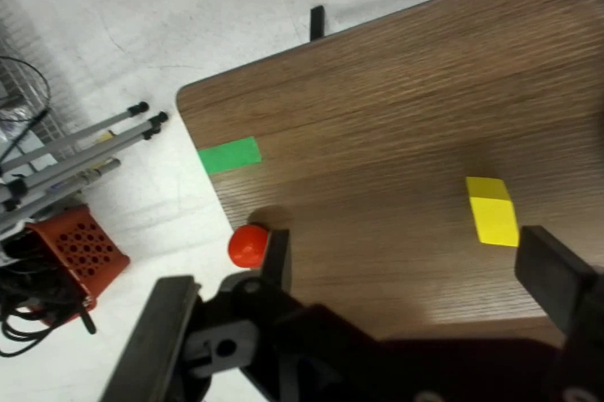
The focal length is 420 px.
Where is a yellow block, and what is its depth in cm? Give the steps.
Pixel: (491, 212)
Endpoints: (486, 177), (501, 246)
Size in pixels = sqrt((501 - 486)^2 + (246 - 177)^2) = 71 px
Actual size ≈ 5.5 cm
Distance = focal length * actual size / size in pixels = 420 * 5.5 / 71 = 32.5 cm
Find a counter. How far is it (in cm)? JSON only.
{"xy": [365, 118], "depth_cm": 33.5}
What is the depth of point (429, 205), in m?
0.35
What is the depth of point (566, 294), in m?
0.13
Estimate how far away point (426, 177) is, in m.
0.34
